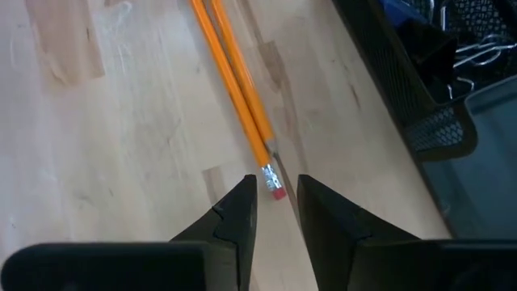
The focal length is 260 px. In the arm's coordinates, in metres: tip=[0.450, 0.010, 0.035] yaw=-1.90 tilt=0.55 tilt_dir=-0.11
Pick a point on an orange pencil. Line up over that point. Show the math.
Orange pencil: pixel (259, 149)
Going straight down, the gripper lands at: (286, 190)
Error right in the picture: about -0.015 m
Error up in the picture: about 0.022 m
Picture right, in the arm's axes = (cos(yaw), sin(yaw)) = (cos(-1.90), sin(-1.90)) = (-0.323, -0.946)
Picture up, in the arm's axes = (-sin(yaw), cos(yaw)) = (0.946, -0.323)
Move = error right * picture right + error up * picture up = -0.015 * (-0.323, -0.946) + 0.022 * (0.946, -0.323) = (0.026, 0.007) m
Target = tip + move = (0.450, 0.010) + (0.026, 0.007) = (0.476, 0.017) m
Length of the move = sqrt(0.026^2 + 0.007^2) = 0.027 m
Already lined up (within 0.02 m)? 0.027 >= 0.02, so no
